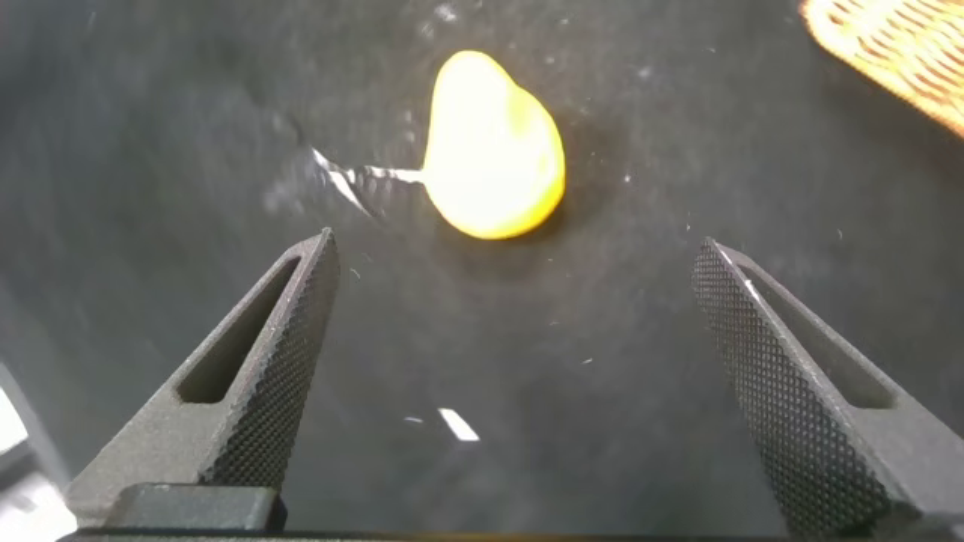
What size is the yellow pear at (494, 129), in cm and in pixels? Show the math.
Physical span ≈ 7.7 cm
Endpoints: (494, 62), (494, 238)
Span in the image = 238 − 62 = 176 px
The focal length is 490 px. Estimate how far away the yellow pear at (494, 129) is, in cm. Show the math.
Depth = focal length × physical span / span in the image = 490 × 7.7 / 176 = 21.4 cm
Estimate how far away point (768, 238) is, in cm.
23.4
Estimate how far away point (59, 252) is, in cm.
31.2
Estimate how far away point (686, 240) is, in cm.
24.1
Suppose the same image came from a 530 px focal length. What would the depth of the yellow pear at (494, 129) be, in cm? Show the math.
Depth = focal length × physical span / span in the image = 530 × 7.7 / 176 = 23.2 cm
